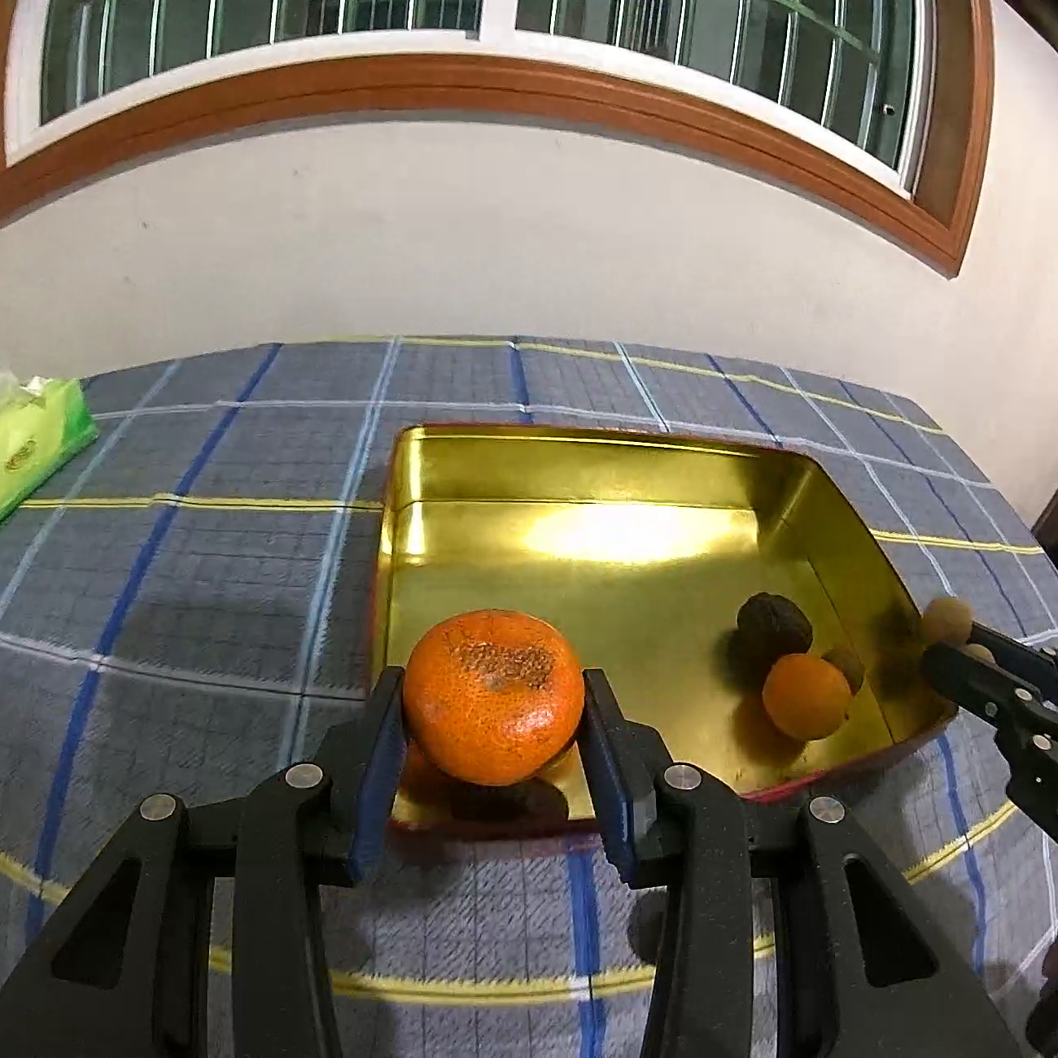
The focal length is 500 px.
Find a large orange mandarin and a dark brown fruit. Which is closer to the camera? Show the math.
Large orange mandarin: at (495, 681), depth ≈ 9.8 cm
Dark brown fruit: at (856, 666), depth ≈ 18.0 cm
Comparison: 9.8 < 18.0
Closer to the camera: large orange mandarin
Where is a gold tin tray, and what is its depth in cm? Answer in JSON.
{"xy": [635, 541], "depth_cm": 25.3}
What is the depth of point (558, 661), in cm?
10.3
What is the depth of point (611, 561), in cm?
24.2
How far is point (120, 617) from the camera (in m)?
0.193
